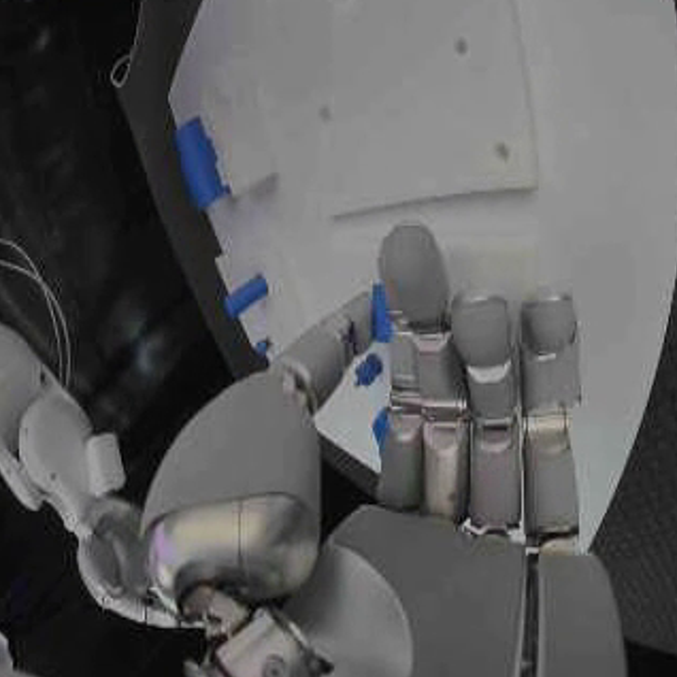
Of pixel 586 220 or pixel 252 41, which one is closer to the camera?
pixel 586 220

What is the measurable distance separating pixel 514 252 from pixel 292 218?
13.9cm

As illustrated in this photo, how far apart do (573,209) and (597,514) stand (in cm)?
13.7

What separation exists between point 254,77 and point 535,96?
15.4cm

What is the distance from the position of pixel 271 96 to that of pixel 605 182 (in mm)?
165

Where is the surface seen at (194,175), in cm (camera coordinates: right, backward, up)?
(-11.7, -20.4, 10.3)

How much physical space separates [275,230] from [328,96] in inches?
4.12

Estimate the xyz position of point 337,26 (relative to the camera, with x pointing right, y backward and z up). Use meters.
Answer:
(-0.004, -0.092, 0.102)

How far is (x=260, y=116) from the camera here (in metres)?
0.157

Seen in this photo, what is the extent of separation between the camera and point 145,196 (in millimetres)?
532

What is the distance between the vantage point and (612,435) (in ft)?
0.285

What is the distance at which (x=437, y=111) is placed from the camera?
0.274 ft

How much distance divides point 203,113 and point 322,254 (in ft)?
0.441

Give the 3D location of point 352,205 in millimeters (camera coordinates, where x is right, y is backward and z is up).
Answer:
(6, -133, 51)

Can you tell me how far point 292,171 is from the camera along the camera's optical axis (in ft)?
0.534

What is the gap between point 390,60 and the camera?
86 mm

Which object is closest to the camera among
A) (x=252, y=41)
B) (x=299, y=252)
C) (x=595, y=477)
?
(x=595, y=477)

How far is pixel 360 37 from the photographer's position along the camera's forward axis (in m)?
0.088

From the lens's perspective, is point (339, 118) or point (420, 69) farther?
point (339, 118)

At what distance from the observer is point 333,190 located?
138 millimetres

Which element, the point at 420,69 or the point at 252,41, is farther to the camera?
the point at 252,41

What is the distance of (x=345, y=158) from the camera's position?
123 millimetres

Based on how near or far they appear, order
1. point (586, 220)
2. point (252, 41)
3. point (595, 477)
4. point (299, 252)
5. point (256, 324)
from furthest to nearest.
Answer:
point (256, 324) → point (299, 252) → point (252, 41) → point (595, 477) → point (586, 220)
